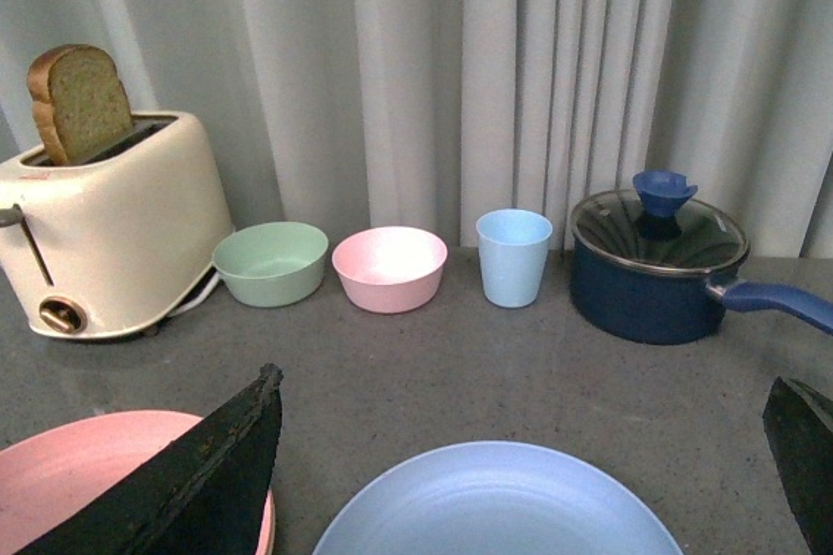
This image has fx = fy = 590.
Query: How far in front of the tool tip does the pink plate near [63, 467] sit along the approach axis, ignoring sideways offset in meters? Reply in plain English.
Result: Still 0.197 meters.
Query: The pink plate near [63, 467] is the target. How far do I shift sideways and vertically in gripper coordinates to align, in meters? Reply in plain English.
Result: Move the gripper 0.288 meters to the left and 0.252 meters down.
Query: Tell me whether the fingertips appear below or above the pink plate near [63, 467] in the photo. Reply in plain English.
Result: In the photo, the fingertips are above the pink plate near [63, 467].
